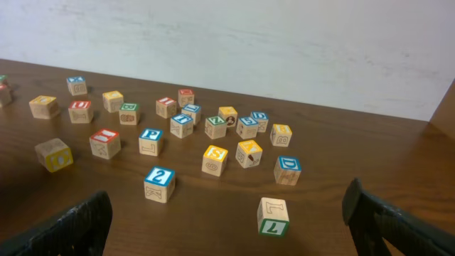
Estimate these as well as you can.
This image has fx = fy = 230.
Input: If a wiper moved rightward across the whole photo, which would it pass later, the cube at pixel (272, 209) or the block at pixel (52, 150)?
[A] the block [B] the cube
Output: B
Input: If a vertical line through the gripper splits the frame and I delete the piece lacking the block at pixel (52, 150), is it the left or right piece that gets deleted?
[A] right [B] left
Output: A
